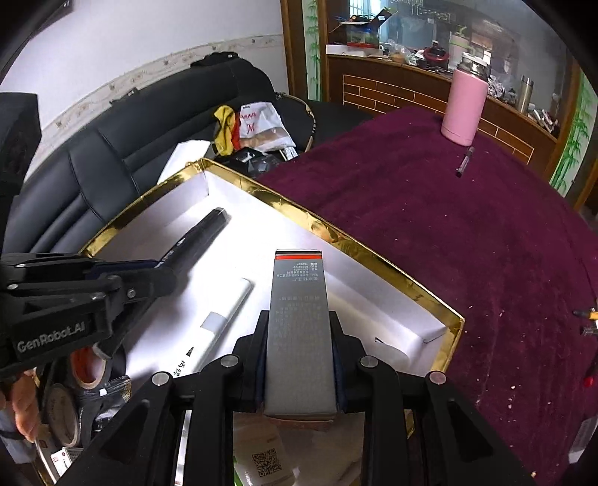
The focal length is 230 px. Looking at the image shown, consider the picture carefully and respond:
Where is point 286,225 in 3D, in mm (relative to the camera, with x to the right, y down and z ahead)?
(-6, -21, 148)

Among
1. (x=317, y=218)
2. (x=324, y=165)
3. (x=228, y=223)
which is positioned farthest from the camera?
(x=324, y=165)

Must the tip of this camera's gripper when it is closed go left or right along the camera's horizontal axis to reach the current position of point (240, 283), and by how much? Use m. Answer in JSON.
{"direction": "left", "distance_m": 0.037}

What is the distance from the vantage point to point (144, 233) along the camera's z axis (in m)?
0.168

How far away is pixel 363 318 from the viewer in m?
0.137

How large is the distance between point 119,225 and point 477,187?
396 mm

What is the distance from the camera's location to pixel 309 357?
84 mm

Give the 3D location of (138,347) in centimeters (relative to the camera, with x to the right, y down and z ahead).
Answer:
(-10.9, 6.2, 12.3)

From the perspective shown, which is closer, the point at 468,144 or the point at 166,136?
the point at 468,144

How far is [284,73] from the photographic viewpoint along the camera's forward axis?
1.117 m

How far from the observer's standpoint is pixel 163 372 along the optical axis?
64mm

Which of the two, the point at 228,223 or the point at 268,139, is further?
the point at 268,139

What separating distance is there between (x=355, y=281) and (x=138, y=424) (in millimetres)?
132

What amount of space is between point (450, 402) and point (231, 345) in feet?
0.381

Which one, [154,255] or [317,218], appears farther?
[154,255]

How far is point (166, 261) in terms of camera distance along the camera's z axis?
138 mm

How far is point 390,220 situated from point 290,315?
5.40 inches

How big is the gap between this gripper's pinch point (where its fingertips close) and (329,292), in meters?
0.032

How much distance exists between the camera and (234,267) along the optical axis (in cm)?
15.7

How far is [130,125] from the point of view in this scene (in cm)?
60.8

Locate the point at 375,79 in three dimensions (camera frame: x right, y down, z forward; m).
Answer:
(0.370, -0.830, 0.775)

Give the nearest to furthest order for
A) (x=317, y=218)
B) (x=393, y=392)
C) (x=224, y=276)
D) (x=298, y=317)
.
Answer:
(x=393, y=392) < (x=298, y=317) < (x=317, y=218) < (x=224, y=276)

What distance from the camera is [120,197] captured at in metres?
0.646

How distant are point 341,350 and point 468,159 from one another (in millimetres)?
361

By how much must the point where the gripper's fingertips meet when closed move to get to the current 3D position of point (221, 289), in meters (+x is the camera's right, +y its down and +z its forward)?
(-0.051, -0.015, 0.018)

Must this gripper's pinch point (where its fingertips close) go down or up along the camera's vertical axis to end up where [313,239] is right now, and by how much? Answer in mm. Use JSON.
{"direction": "up", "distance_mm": 48}

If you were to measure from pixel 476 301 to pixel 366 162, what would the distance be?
0.188 m
